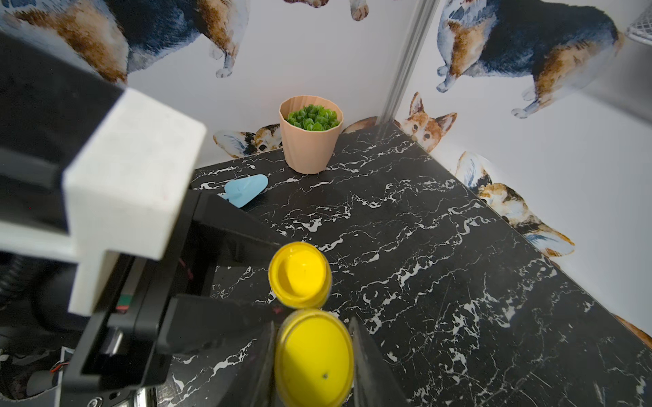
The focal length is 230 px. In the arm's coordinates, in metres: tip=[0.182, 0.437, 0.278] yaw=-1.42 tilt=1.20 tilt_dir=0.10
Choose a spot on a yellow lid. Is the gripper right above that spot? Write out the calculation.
Yellow lid: pixel (300, 270)
Spot straight below the gripper: (318, 336)
Gap right in the picture ≈ -0.009 m
Gap up in the picture ≈ 0.029 m
Picture right, in the arm's axes = (cos(yaw), sin(yaw)) = (cos(-1.42), sin(-1.42)) = (0.150, -0.989)
Picture up, in the arm's axes = (-sin(yaw), cos(yaw)) = (0.989, 0.150)
Move = gap right × picture right + gap up × picture up = -0.009 × (0.150, -0.989) + 0.029 × (0.989, 0.150) = (0.027, 0.013) m
Goal = tip + move = (0.182, 0.437) + (0.027, 0.013) = (0.209, 0.450) m
Distance to move = √(0.027² + 0.013²) = 0.030 m
Lined up (within 0.02 m)? 0.030 ≥ 0.02, so no
